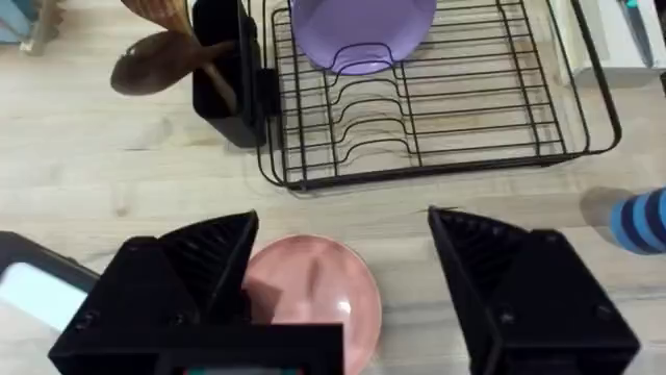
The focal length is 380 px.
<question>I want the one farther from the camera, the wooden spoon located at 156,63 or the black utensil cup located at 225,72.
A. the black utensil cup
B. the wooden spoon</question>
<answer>A</answer>
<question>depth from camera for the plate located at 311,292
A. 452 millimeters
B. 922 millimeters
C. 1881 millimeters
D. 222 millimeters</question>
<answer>A</answer>
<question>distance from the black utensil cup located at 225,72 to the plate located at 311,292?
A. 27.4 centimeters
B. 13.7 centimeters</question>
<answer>A</answer>
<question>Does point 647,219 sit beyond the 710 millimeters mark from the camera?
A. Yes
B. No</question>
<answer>B</answer>
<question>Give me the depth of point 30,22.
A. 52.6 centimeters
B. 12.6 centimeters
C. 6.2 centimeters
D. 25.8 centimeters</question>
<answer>A</answer>
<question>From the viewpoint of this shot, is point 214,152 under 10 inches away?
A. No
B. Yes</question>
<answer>A</answer>
